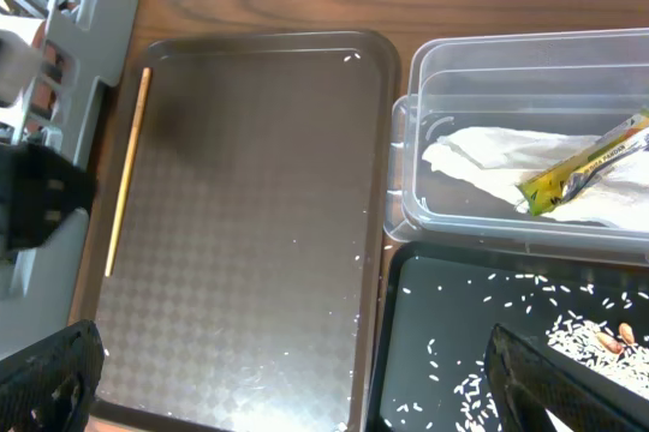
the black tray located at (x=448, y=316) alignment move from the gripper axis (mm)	right 134 / down 144
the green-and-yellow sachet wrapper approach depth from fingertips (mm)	200
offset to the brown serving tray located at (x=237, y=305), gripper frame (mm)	left 51 / down 164 / forward 232
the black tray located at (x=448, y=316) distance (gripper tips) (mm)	276
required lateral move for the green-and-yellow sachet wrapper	right
